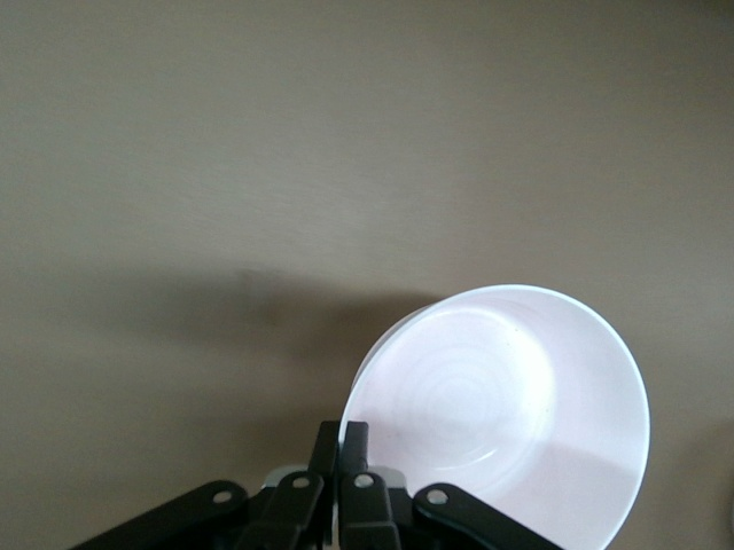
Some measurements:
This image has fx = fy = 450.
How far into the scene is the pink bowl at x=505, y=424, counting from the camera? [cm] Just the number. 19.7
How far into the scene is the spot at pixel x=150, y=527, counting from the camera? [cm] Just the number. 9.7
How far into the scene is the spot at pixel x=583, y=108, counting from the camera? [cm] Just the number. 23.8
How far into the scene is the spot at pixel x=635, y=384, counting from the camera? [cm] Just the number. 16.0
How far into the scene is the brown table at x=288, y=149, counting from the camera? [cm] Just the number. 21.9
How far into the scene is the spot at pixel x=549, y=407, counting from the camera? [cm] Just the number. 19.1
